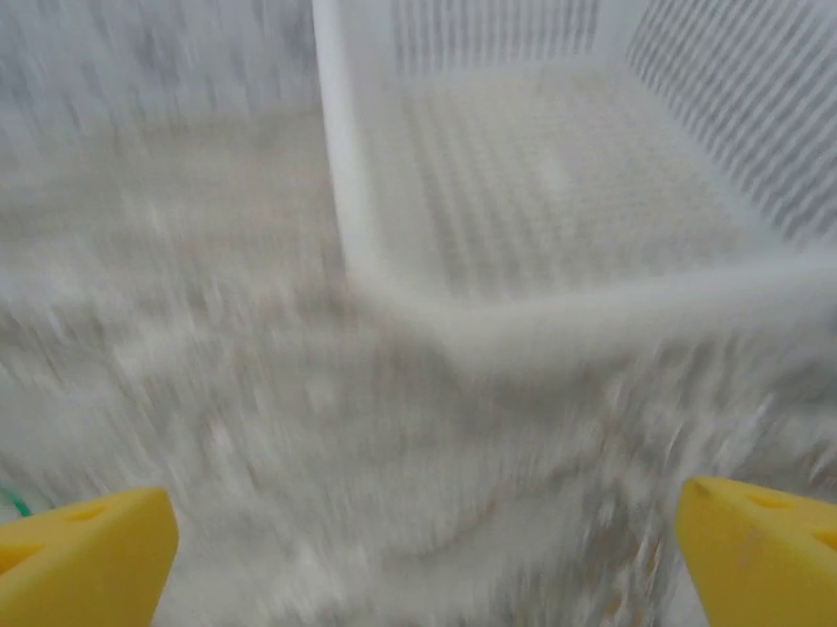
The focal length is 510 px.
three-part fingertip move to the white basket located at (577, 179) (centimetres; use signs: + is right and up and forward) = [10.0, 1.1, 26.2]
